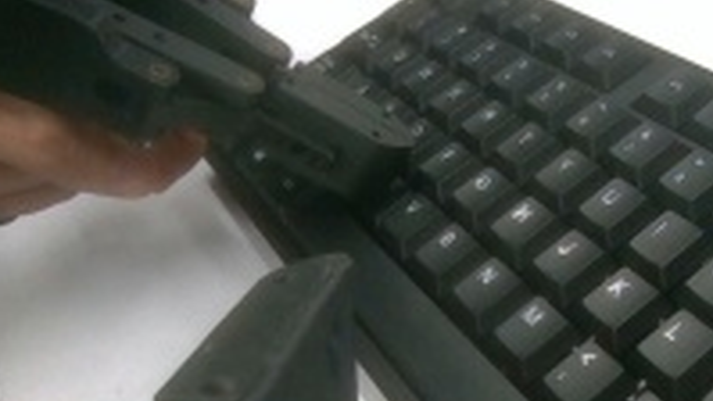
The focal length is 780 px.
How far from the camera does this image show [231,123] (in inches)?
8.73

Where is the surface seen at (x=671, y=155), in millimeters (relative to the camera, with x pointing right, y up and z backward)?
(82, 12, -194)

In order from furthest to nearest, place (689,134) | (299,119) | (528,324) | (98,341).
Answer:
(98,341)
(299,119)
(689,134)
(528,324)

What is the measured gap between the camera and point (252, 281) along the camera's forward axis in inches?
10.26

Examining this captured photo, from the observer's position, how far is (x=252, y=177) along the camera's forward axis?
0.885ft

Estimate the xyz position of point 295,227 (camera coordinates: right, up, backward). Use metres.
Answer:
(-0.017, -0.008, -0.241)

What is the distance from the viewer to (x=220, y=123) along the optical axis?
22.0 cm

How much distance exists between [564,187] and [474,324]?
0.147 feet

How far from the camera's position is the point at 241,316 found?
0.291 feet

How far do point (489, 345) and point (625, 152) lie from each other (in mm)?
64

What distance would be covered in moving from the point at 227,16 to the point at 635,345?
5.94 inches

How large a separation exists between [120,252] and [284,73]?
107 mm

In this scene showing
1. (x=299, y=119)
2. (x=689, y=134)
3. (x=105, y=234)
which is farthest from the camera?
(x=105, y=234)

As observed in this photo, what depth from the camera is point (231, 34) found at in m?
0.236

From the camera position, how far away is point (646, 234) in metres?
0.177

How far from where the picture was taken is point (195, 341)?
25.1cm

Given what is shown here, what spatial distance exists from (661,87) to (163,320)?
6.73 inches

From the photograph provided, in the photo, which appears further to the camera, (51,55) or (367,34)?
(367,34)

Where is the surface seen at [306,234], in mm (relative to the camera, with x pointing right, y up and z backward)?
(-14, -10, -237)

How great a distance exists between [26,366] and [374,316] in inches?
5.31

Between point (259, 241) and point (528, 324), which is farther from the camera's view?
point (259, 241)

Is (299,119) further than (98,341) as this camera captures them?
No

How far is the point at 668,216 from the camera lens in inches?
7.01
